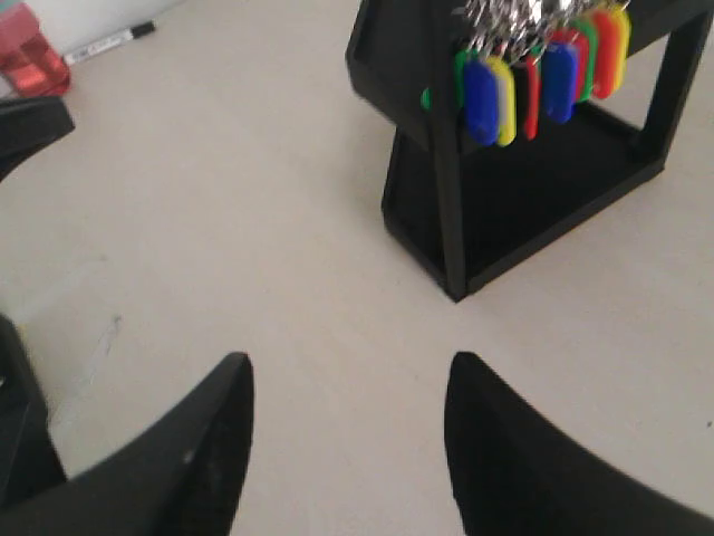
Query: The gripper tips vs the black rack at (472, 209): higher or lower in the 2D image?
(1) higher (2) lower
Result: (2) lower
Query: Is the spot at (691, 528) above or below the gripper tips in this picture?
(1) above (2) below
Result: (2) below
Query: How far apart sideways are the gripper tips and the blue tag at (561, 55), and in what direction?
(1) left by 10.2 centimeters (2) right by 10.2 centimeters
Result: (2) right by 10.2 centimeters
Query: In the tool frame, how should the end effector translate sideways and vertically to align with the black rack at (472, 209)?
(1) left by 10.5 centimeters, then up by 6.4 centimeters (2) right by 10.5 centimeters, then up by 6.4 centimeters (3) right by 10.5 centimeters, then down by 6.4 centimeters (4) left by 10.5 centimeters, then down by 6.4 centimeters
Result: (3) right by 10.5 centimeters, then down by 6.4 centimeters
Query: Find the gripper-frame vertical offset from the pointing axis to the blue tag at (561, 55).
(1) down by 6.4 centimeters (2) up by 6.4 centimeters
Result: (2) up by 6.4 centimeters
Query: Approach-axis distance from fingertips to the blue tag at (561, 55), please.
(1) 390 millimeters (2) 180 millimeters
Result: (2) 180 millimeters
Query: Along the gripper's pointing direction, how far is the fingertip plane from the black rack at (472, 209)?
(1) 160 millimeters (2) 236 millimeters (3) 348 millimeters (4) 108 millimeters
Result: (3) 348 millimeters
